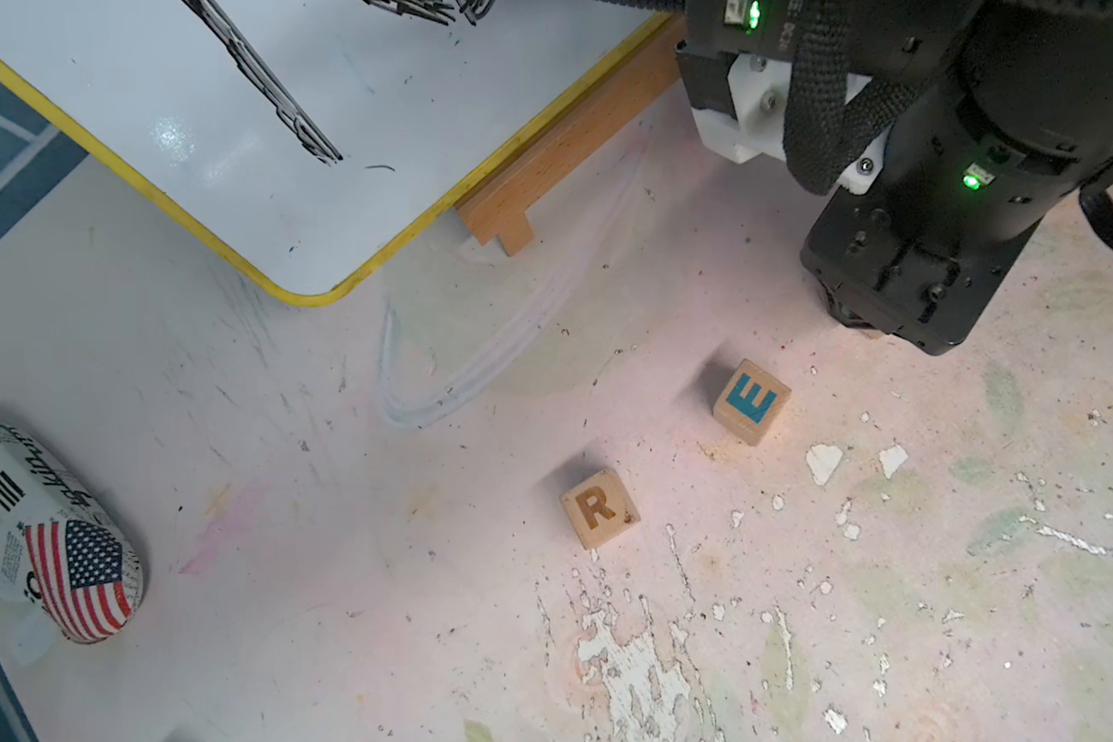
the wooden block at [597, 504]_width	3.2 cm.
